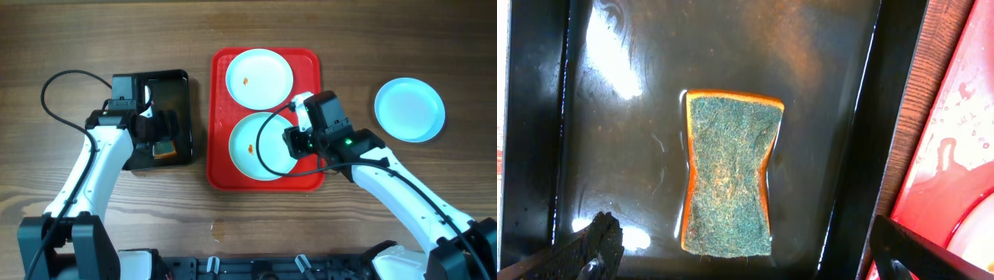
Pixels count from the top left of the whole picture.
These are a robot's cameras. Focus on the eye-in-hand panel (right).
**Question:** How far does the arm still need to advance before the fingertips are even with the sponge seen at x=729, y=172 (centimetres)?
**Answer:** about 4.3 centimetres

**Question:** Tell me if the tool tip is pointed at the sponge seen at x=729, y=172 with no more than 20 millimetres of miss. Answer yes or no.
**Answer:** yes

